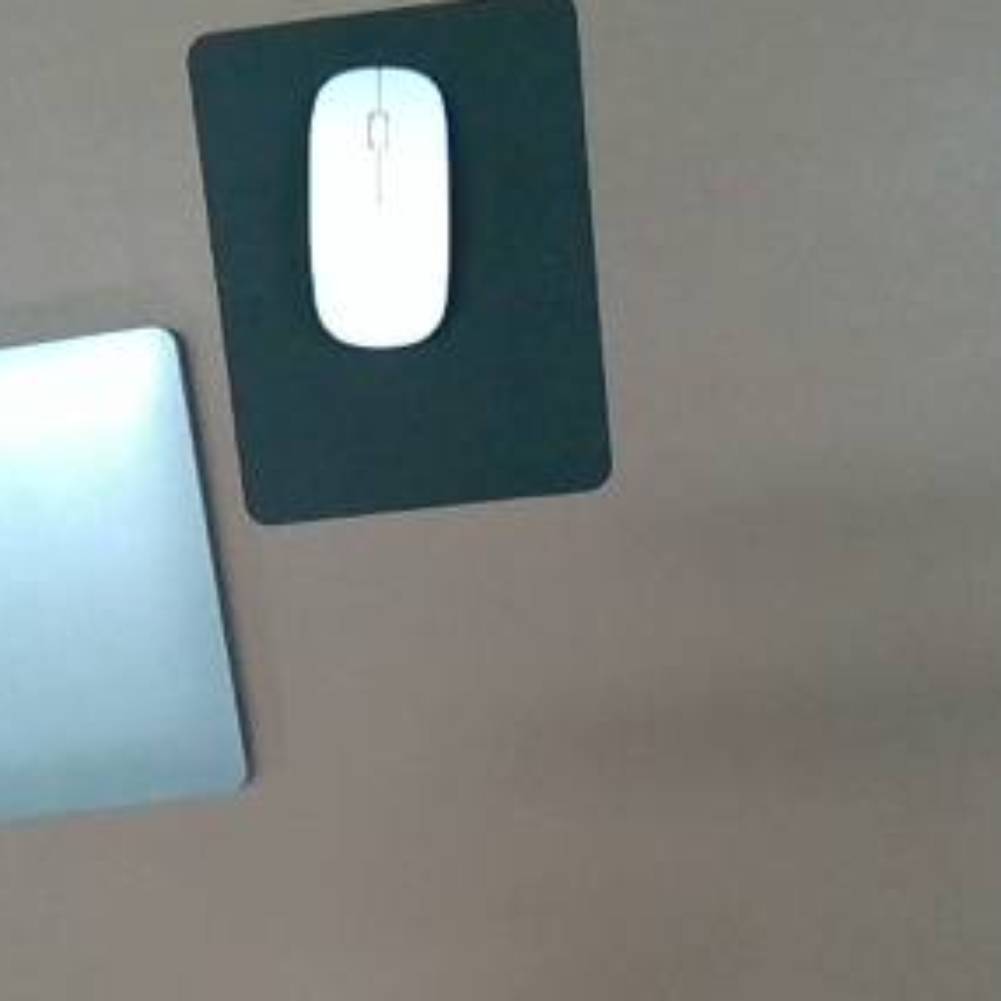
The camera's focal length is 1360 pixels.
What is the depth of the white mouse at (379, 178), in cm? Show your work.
Real size ~ 11.3 cm
Opposite edges: (379, 68), (379, 348)
Apparent size = 348 - 68 = 280 px
Depth = focal length * real size / apparent size = 1360 * 11.3 / 280 = 54.9 cm
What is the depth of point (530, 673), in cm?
62.8
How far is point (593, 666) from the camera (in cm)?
62.6
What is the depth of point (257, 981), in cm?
66.7
